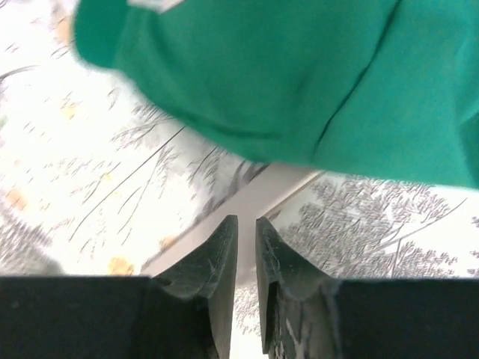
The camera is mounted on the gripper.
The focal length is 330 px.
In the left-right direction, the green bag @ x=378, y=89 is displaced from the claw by 6 cm to the right.
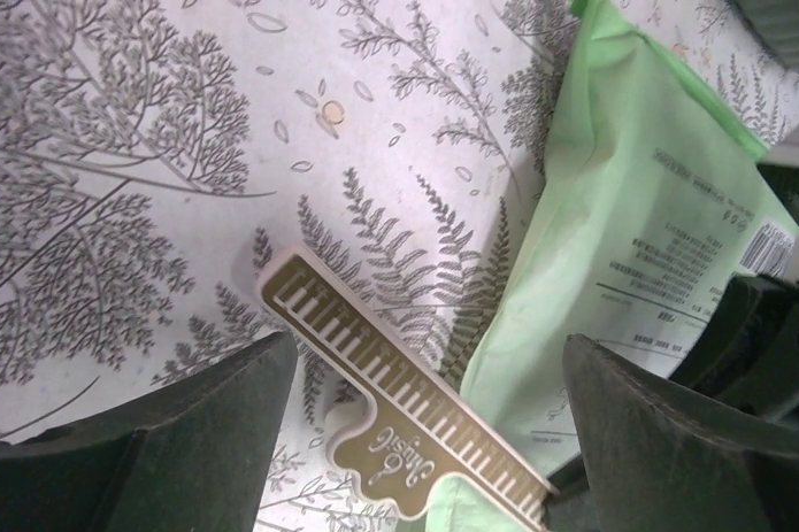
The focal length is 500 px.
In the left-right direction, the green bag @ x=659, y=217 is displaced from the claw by 10 cm to the right.
